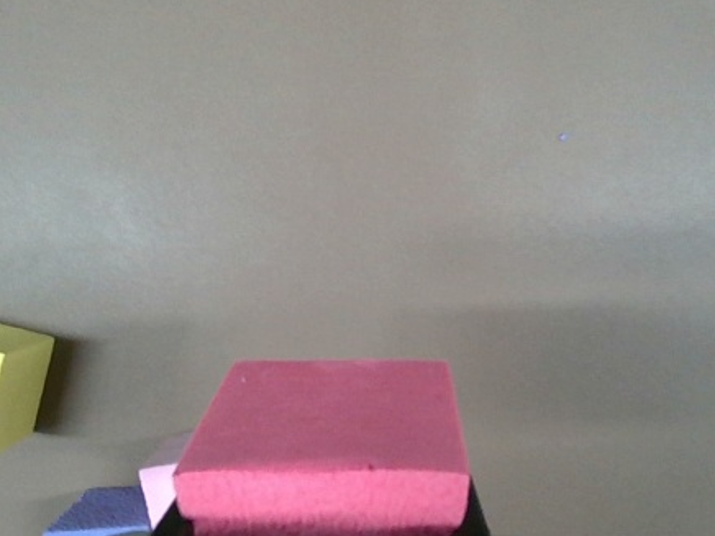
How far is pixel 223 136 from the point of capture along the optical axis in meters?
0.387

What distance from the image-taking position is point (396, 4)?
38.3 cm

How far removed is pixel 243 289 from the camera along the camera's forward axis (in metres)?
0.392

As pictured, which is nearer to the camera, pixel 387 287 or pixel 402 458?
pixel 402 458

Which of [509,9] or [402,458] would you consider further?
[509,9]

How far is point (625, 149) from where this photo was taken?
1.275ft

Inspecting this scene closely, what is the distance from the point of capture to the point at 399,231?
391 millimetres

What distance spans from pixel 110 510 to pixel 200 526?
10.75 inches

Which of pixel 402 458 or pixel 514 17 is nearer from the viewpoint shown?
pixel 402 458

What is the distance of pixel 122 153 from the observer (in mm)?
387

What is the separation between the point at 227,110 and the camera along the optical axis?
38.6 cm

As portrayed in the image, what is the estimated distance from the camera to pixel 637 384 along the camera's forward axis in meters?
0.397

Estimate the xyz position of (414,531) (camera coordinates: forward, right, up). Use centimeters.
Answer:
(12.9, 1.2, -5.4)

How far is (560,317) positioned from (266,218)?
192mm

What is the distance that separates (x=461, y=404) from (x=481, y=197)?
0.130 meters

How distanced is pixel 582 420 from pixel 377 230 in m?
0.178

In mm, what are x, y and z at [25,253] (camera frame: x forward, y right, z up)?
(390, -202, 9)

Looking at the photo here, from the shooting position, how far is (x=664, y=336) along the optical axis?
0.395 meters

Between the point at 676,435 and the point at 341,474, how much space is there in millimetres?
348

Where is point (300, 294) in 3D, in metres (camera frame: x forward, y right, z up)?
(0.393, -0.035, -0.016)

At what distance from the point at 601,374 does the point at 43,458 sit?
35.5cm
